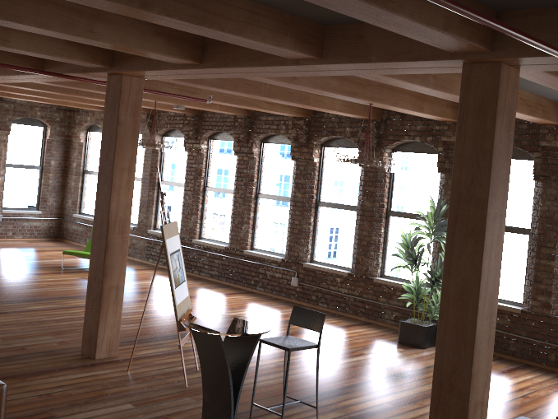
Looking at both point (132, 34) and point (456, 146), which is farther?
point (132, 34)

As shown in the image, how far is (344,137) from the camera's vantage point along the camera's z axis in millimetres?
11729

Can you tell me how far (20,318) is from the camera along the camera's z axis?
9500 millimetres

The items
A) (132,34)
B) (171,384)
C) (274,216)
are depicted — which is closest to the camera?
(132,34)

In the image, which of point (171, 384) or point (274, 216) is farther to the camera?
point (274, 216)

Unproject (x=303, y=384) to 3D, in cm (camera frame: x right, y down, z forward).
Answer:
(26, 183, 778)

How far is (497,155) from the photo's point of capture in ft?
15.9

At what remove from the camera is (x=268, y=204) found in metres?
13.2

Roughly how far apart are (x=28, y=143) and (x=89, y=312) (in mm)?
10153

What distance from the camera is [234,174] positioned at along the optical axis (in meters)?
13.8

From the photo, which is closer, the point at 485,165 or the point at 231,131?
the point at 485,165

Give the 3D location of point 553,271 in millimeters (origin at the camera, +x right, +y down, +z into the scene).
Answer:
(3537, 792, 9353)

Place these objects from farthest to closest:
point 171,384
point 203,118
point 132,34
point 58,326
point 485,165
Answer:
point 203,118 → point 58,326 → point 171,384 → point 132,34 → point 485,165

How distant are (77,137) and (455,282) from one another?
45.6 feet

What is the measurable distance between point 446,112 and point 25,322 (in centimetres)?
615

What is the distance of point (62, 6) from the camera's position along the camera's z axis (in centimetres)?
564

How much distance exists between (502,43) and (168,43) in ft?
9.92

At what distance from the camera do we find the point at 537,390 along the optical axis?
27.4ft

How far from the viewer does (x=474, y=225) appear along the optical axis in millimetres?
4883

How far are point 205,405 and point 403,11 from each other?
3773 millimetres

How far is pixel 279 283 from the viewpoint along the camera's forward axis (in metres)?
12.7

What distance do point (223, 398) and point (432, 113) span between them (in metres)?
5.16

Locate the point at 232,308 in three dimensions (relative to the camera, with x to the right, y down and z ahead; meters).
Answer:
(-0.73, 1.53, 11.45)
